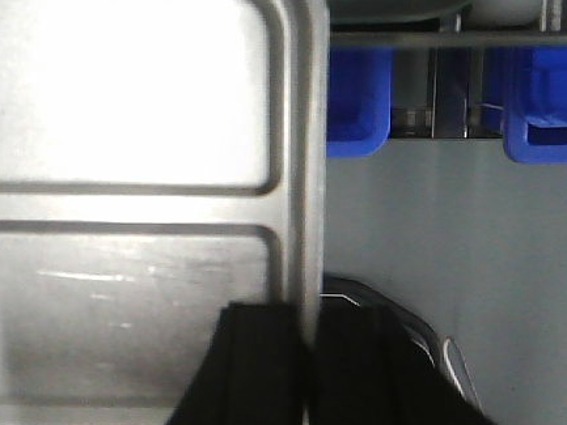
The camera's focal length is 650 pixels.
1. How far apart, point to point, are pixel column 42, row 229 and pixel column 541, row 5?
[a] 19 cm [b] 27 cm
[a]
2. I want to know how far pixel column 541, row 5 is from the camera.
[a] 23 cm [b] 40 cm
[a]
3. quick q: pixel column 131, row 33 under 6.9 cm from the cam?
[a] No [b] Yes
[a]
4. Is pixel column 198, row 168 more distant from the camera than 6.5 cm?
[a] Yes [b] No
[a]
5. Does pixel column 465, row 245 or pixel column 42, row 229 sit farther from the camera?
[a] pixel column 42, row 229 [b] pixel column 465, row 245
[b]
